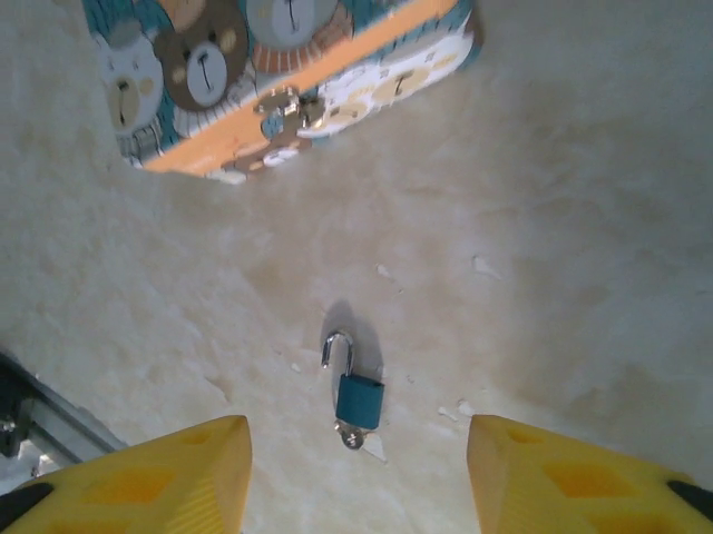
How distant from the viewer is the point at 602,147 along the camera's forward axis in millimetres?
191

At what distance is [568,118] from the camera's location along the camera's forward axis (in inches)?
7.70

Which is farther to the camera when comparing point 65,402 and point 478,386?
point 65,402

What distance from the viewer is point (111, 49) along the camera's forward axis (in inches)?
8.40

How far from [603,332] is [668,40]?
12.5cm

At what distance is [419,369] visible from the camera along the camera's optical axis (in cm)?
23.0

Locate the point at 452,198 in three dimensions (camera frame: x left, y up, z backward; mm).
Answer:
(-48, 37, -219)

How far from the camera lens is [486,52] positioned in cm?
20.9

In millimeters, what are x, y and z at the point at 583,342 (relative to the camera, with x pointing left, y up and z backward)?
(-102, -32, -197)

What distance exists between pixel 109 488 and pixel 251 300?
209 mm

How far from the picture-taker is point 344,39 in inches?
6.34

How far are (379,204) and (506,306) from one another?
0.084 metres

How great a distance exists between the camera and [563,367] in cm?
20.1

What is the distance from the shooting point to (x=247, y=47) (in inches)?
7.06

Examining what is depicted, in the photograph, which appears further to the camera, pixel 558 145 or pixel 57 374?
pixel 57 374

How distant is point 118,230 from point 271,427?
0.185 m

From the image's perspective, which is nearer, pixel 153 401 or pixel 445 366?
pixel 445 366
